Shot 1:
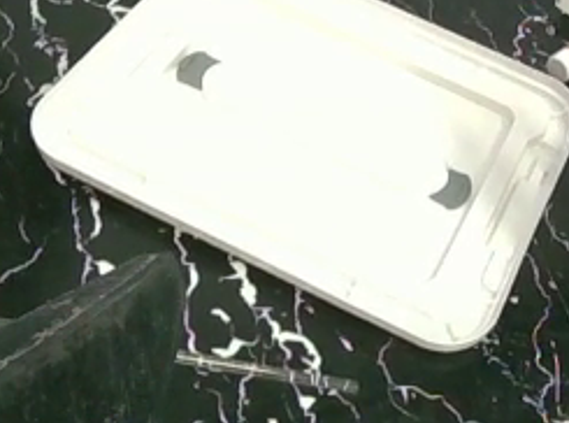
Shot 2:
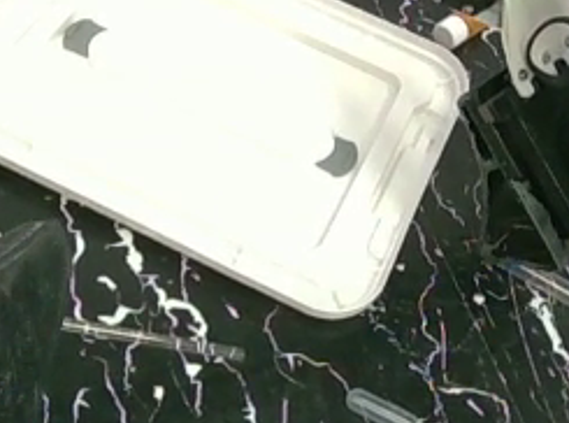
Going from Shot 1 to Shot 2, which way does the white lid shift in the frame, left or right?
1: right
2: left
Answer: 2
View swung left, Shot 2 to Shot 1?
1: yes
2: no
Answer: 1
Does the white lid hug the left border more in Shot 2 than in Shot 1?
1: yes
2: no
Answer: 1
